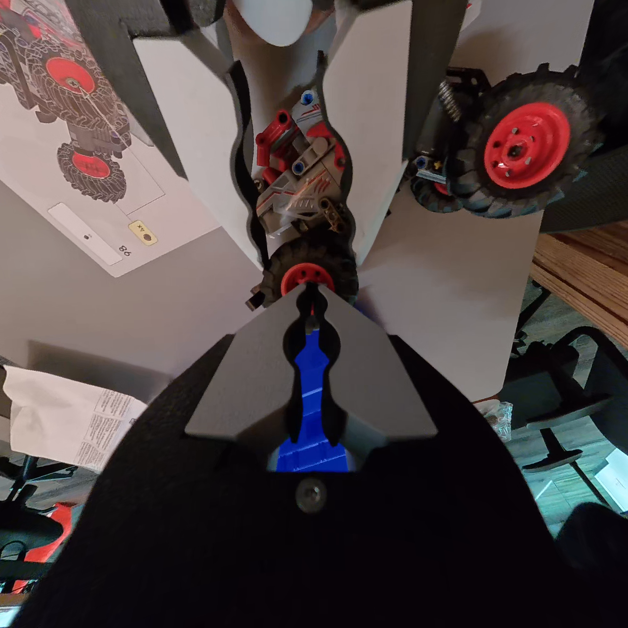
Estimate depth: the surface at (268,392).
It's 0.07 meters away.
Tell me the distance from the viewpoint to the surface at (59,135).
I'd estimate 0.17 meters.
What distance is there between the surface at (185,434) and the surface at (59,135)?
Roughly 0.23 meters.
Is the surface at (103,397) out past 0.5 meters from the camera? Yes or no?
no
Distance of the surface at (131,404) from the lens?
Depth: 0.31 meters.
